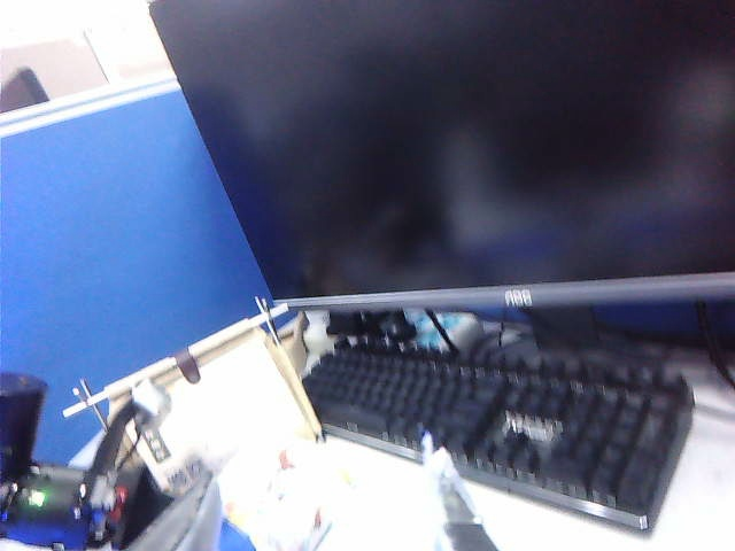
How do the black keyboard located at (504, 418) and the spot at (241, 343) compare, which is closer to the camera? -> black keyboard located at (504, 418)
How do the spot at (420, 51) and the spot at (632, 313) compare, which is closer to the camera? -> spot at (420, 51)
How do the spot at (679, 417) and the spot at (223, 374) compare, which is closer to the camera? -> spot at (679, 417)
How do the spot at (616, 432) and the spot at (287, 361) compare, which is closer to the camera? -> spot at (616, 432)
